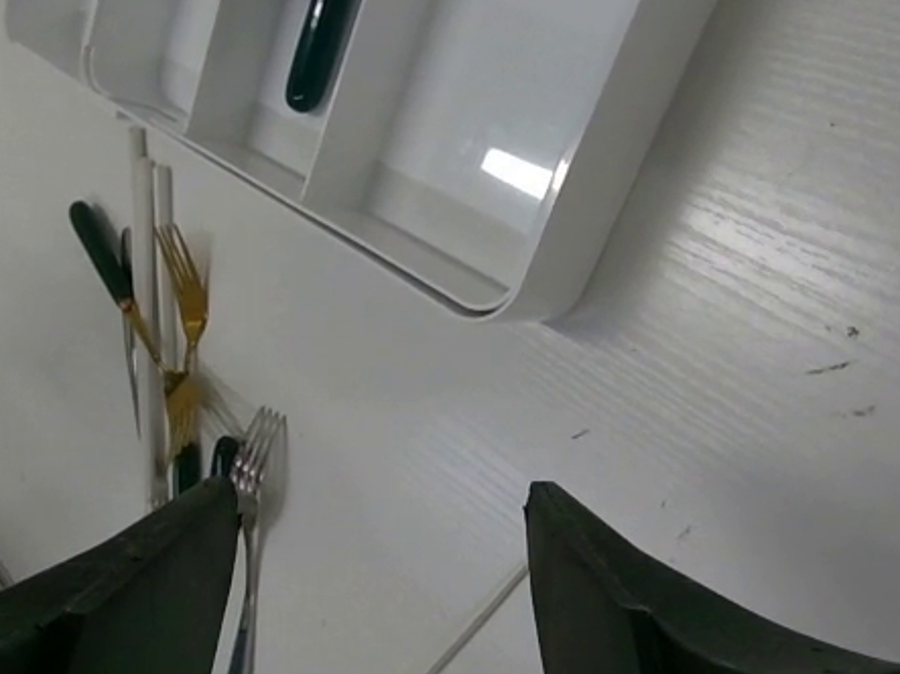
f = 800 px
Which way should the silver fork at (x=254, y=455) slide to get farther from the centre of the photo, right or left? left
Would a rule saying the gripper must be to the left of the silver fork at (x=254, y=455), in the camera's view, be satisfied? no
